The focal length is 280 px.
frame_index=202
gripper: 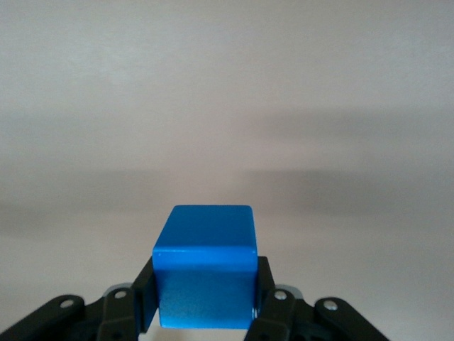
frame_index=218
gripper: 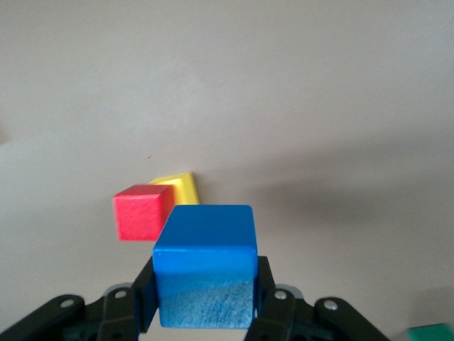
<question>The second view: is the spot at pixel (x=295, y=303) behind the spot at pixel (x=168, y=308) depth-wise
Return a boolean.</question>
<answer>false</answer>
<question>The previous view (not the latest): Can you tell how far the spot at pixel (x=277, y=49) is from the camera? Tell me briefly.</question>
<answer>303 millimetres.</answer>
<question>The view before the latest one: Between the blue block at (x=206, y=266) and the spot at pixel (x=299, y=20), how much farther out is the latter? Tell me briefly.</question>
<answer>About 161 millimetres.</answer>
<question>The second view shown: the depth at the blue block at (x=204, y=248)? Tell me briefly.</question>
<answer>134 millimetres, roughly.</answer>
